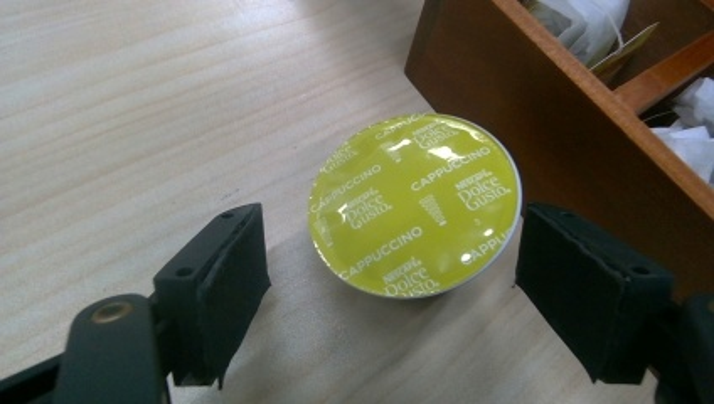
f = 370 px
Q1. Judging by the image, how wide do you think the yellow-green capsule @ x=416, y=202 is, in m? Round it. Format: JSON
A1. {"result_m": 0.05}

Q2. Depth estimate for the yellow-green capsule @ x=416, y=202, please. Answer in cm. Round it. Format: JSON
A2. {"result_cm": 8}

